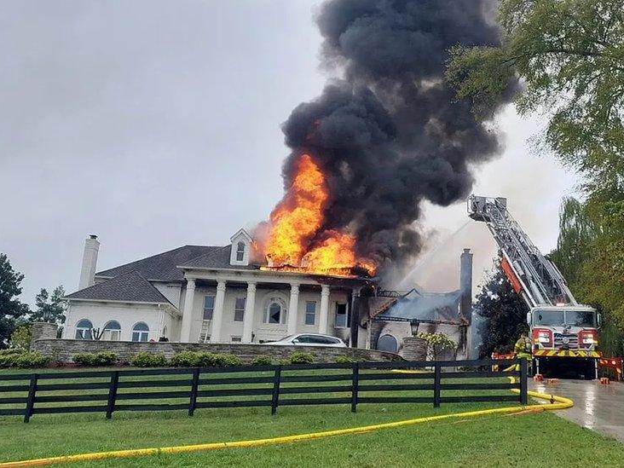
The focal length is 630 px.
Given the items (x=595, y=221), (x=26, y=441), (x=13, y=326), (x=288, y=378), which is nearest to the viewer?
(x=26, y=441)

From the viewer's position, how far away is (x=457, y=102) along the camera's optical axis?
121ft

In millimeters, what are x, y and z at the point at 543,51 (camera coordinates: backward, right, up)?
(-22421, 8330, 6565)

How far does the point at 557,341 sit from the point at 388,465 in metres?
15.4

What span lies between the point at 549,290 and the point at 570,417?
1521 centimetres

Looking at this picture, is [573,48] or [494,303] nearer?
[573,48]

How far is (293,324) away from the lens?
3370 cm

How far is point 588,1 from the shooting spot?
20.3 m

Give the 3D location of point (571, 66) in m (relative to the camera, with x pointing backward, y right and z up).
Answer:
(-21.27, 8.87, 5.74)

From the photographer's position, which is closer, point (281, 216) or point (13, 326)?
point (281, 216)

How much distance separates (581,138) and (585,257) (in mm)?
8620

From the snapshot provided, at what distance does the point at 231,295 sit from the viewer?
36.0 m

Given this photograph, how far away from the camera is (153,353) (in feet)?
78.5

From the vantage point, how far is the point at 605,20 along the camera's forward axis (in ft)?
68.4

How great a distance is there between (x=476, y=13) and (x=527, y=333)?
66.2 feet

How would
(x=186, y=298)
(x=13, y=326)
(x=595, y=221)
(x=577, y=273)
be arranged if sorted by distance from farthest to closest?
(x=13, y=326)
(x=186, y=298)
(x=577, y=273)
(x=595, y=221)

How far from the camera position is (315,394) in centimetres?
1473

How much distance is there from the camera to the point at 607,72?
20128 millimetres

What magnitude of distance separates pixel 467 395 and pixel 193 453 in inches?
272

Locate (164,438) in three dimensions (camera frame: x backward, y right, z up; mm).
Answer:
(-9694, -2274, -3165)

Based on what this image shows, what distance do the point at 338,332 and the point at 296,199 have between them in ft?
26.0

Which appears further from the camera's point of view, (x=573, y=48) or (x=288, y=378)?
(x=573, y=48)

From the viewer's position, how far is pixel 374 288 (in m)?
34.7
